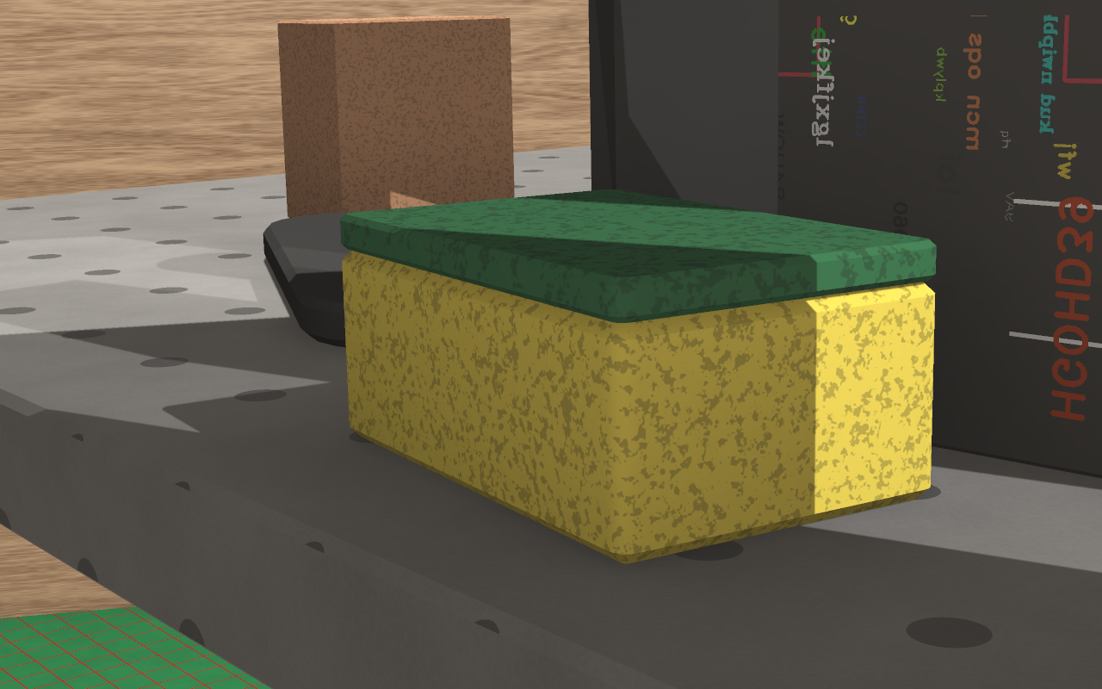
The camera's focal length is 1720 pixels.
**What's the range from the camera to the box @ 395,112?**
56.7 cm

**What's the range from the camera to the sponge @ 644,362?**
22.6 cm

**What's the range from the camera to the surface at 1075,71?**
25.8 cm

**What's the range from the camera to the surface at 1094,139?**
25.8 cm

